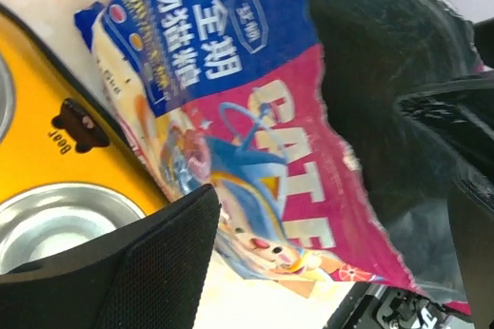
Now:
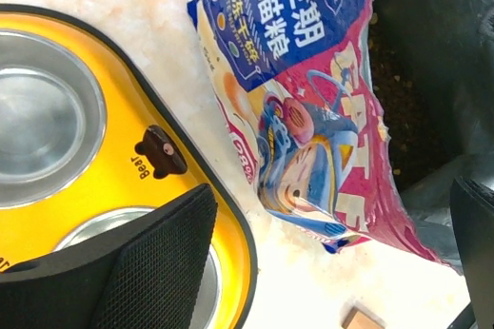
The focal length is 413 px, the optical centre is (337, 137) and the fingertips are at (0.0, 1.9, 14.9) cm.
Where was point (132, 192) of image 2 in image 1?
[55, 168]
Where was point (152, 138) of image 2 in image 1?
[70, 111]
